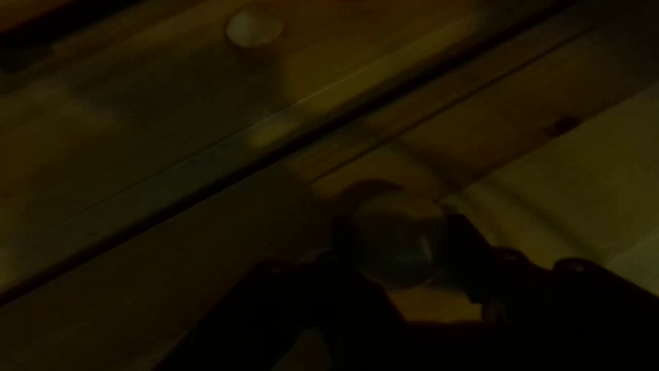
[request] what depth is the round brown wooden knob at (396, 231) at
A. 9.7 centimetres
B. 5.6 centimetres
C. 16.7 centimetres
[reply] C
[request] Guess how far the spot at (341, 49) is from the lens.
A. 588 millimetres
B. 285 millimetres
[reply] B
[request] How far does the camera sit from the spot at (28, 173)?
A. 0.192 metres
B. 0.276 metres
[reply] B
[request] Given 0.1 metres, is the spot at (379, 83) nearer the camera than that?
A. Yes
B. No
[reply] B
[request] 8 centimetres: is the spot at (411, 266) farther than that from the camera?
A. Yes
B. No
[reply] A
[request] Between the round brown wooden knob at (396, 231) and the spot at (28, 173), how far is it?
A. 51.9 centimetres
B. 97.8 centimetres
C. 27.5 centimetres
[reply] C
